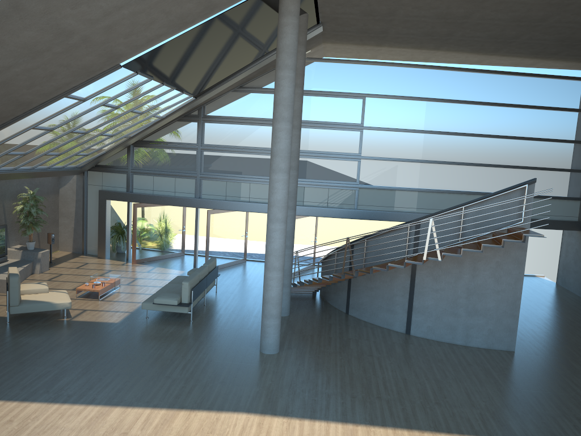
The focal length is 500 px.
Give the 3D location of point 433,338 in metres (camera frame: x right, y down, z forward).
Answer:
(3.11, 2.62, 10.95)

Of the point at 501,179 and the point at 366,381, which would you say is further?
the point at 501,179

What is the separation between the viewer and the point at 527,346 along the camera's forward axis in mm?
10953

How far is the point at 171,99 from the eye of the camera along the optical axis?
12983 millimetres

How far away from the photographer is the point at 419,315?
36.3ft

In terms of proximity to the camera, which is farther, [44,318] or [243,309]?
[243,309]

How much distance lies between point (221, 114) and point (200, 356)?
335 inches

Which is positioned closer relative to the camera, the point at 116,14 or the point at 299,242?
the point at 116,14

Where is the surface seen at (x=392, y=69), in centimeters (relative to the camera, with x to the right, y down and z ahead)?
(306, -446, 1511)

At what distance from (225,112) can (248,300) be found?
19.7 feet

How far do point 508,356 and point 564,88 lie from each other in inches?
376

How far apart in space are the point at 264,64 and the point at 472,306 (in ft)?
26.8

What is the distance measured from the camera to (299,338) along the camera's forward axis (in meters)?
10.6

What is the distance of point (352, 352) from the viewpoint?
9991mm

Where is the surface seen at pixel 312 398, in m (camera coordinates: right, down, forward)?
(0.35, 2.86, 7.97)

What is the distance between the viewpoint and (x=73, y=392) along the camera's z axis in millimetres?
7704

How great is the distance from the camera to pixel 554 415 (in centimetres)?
792

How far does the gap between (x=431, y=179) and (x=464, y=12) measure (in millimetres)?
5674

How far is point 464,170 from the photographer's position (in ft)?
51.3

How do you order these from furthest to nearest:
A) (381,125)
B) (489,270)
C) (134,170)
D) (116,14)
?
(134,170) → (381,125) → (489,270) → (116,14)

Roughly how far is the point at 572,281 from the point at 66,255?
656 inches

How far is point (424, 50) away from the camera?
15.0 m

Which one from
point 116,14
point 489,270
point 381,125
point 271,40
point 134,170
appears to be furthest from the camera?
point 134,170
